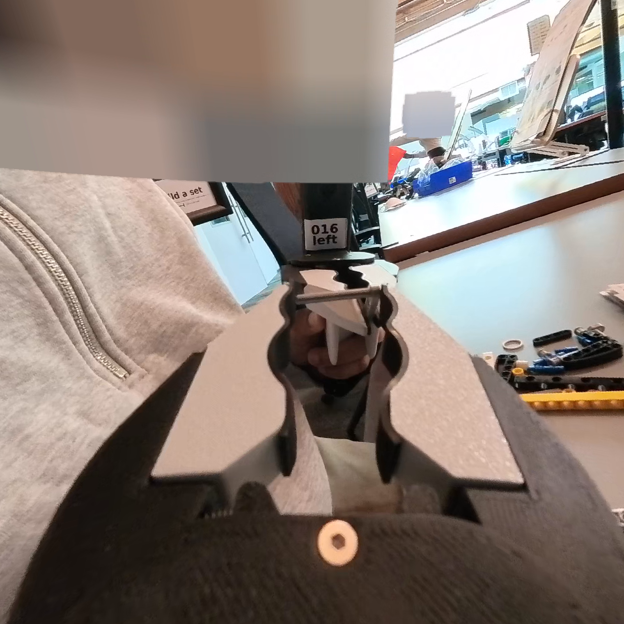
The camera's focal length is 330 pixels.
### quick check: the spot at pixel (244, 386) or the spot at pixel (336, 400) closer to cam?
The spot at pixel (244, 386)

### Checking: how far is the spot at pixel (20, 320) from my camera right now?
15.2 cm

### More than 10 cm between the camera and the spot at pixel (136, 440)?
No

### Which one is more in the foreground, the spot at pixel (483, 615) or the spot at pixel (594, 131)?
The spot at pixel (483, 615)

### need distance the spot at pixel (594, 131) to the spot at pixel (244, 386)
501.9 cm

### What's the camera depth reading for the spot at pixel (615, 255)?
36.0 cm

